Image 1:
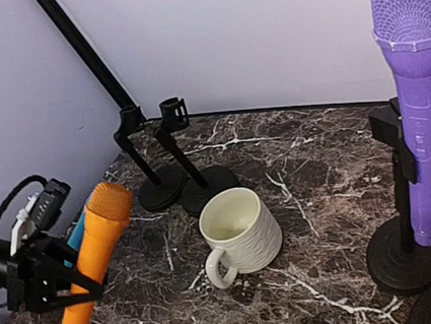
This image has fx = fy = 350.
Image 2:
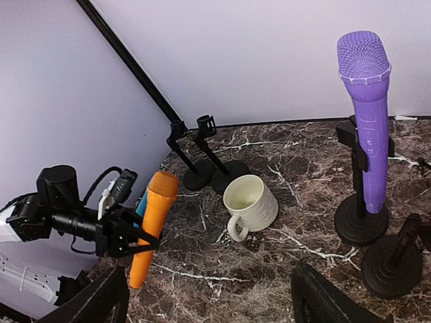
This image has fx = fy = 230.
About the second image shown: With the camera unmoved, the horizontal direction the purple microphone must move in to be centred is left.
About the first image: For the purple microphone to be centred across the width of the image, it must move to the left.
